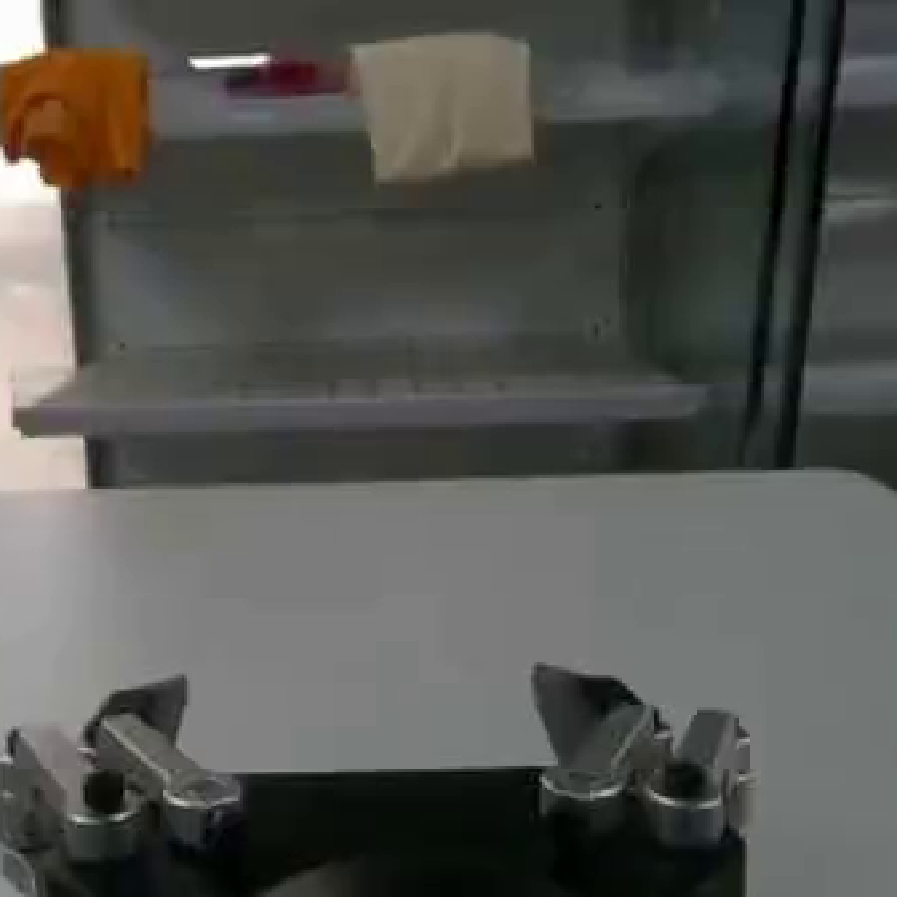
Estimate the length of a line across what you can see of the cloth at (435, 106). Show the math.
Actual size ≈ 18.8 cm
Opposite edges: (367, 115), (528, 94)
Size in pixels = √((528 − 367)² + (115 − 94)²) = 162 px
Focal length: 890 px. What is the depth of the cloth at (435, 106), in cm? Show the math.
Depth = focal length × actual size ÷ size in pixels = 890 × 18.8 ÷ 162 = 103.3 cm
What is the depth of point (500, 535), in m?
0.513
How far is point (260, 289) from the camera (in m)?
1.454
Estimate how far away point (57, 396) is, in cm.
121.4
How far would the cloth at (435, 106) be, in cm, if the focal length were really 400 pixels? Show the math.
Depth = focal length × actual size ÷ size in pixels = 400 × 18.8 ÷ 162 = 46.4 cm
